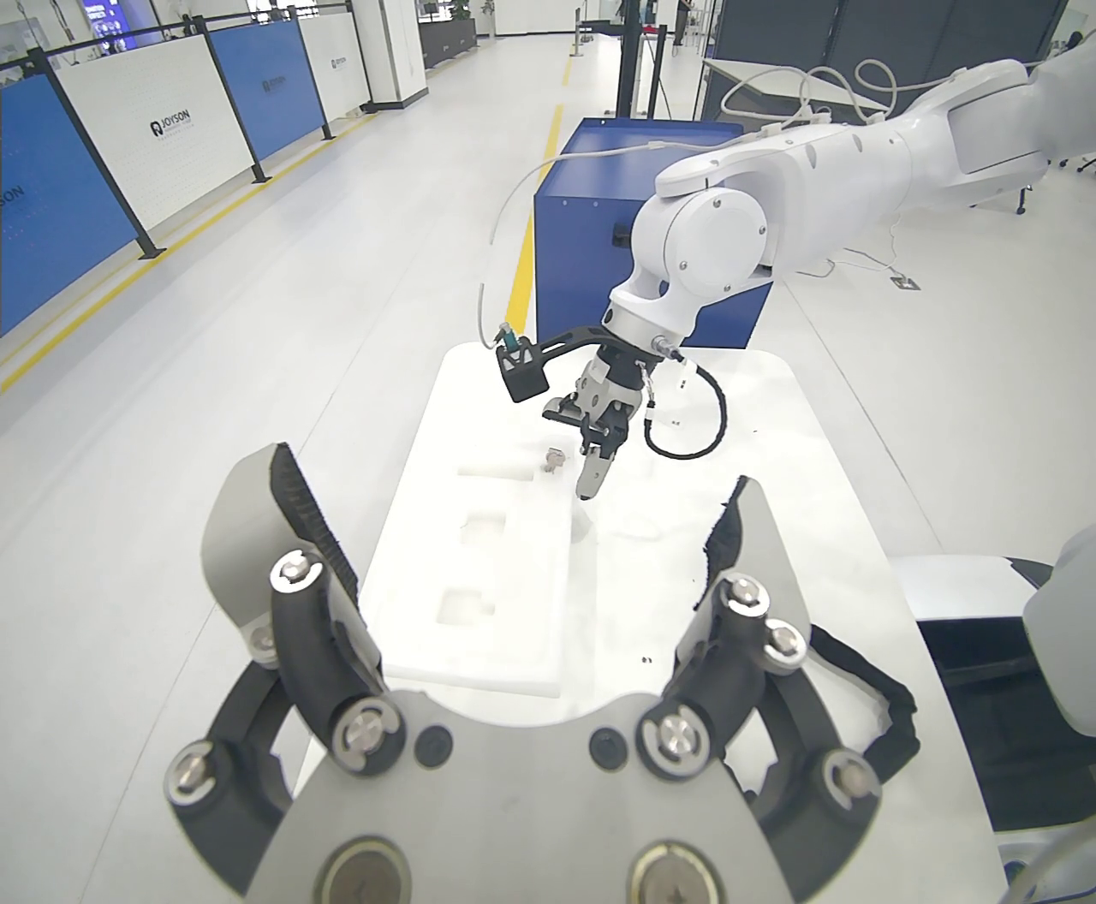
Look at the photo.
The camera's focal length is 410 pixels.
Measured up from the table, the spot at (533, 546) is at 30 millimetres.
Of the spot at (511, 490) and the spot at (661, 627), the spot at (661, 627) is lower.
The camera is 432 millimetres above the table.
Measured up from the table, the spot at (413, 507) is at 30 millimetres.
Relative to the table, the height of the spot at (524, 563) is 30 millimetres.
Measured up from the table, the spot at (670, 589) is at 0 millimetres.
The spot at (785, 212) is 325 millimetres above the table.
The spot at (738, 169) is 349 millimetres above the table.
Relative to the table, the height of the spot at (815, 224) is 316 millimetres.
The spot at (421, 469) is 28 millimetres above the table.
